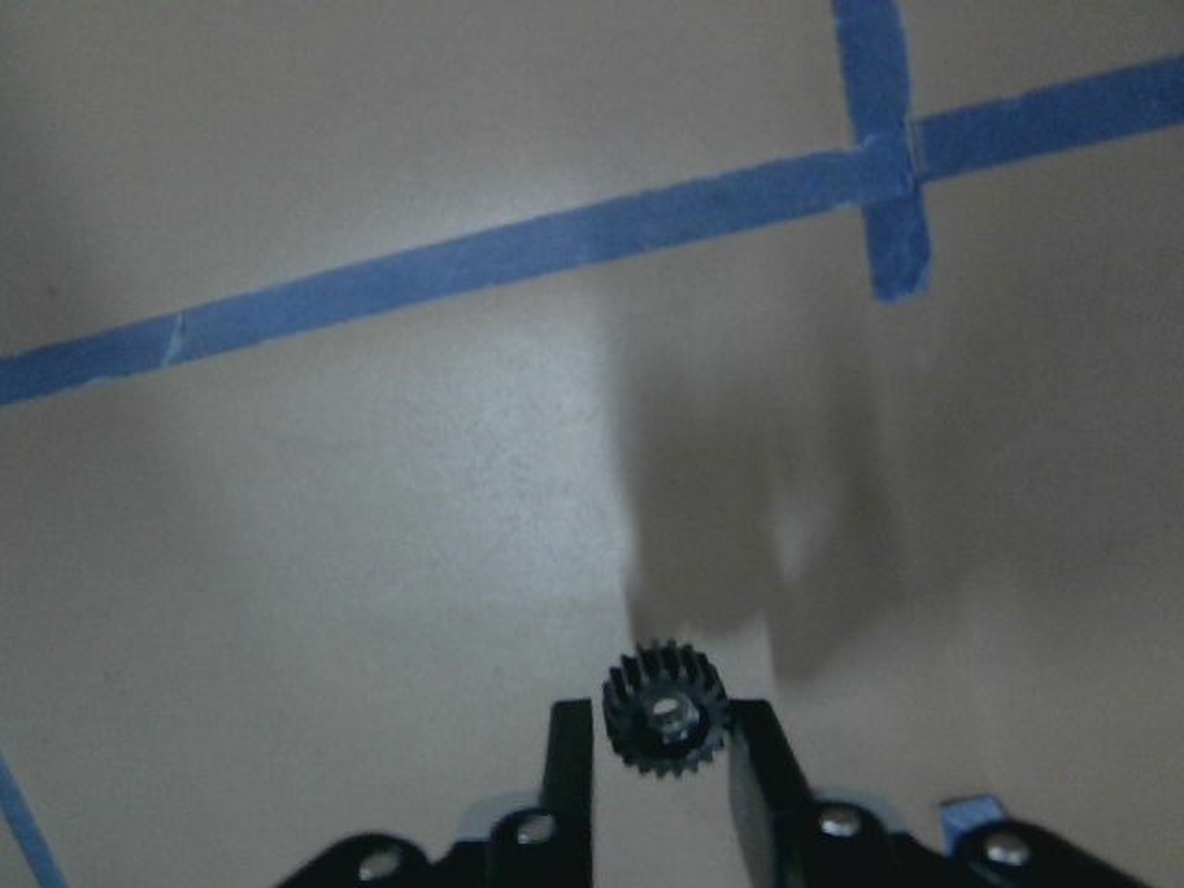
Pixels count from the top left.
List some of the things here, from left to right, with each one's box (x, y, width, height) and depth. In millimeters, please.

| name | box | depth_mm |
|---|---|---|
| blue tape | [0, 150, 903, 255] | 142 |
| blue tape | [832, 0, 99, 302] | 133 |
| blue tape | [914, 56, 270, 125] | 129 |

